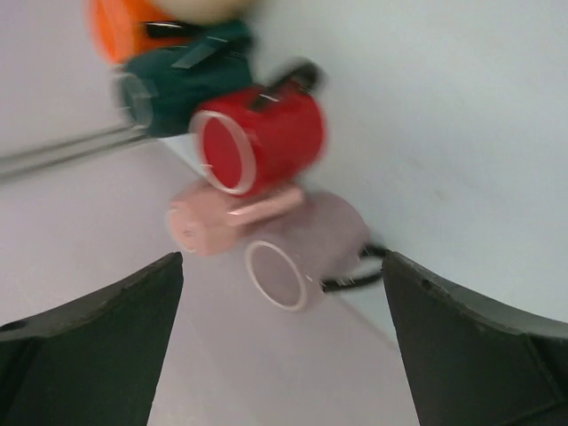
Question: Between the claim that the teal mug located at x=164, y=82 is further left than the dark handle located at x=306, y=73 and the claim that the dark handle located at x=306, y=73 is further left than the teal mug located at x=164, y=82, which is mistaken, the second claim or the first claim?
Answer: the second claim

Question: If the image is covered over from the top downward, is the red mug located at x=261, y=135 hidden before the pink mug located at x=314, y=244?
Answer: yes

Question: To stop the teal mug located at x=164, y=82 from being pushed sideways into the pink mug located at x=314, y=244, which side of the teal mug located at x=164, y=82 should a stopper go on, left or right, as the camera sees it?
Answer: right

